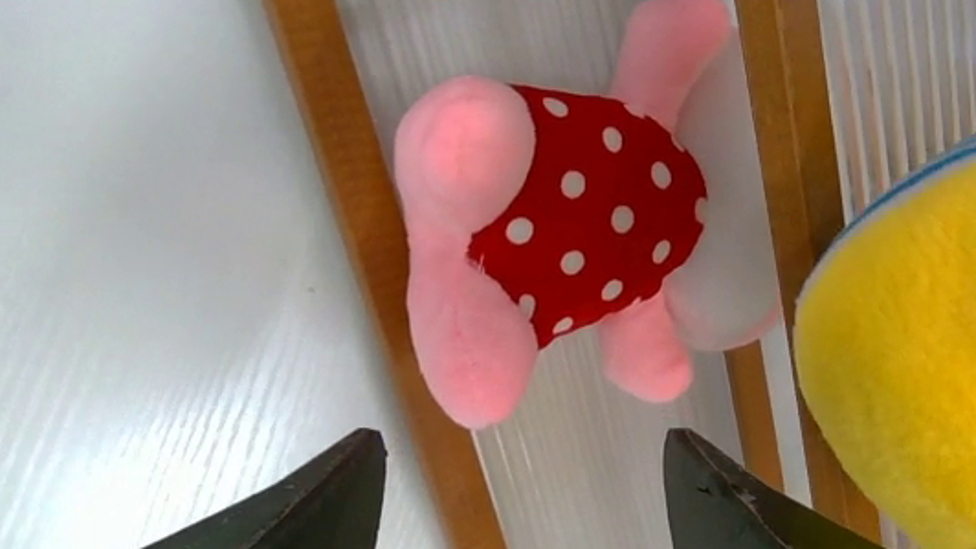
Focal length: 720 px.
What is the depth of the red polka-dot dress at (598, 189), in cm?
22.2
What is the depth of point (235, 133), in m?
0.226
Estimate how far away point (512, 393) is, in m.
0.209
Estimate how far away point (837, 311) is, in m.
0.126
